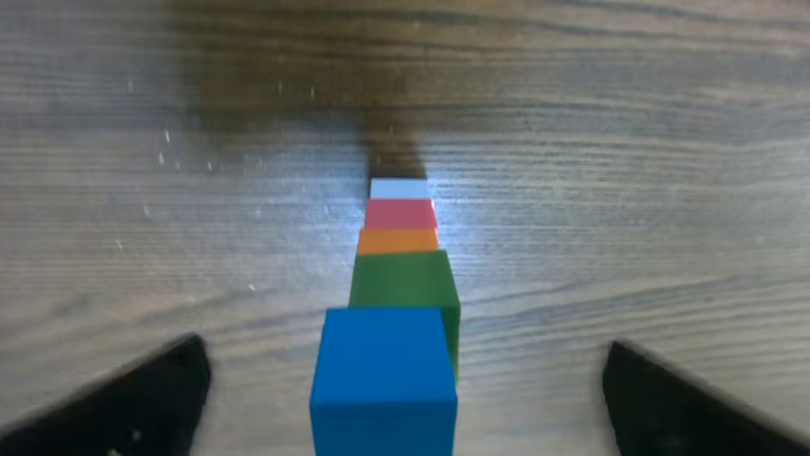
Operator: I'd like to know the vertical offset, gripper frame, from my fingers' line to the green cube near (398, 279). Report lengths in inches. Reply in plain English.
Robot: The green cube near (398, 279) is 0.5 inches up.
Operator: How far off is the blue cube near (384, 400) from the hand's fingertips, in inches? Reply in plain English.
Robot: Approximately 1.1 inches.
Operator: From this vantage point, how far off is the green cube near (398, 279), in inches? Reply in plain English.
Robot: Estimated at 4.2 inches.
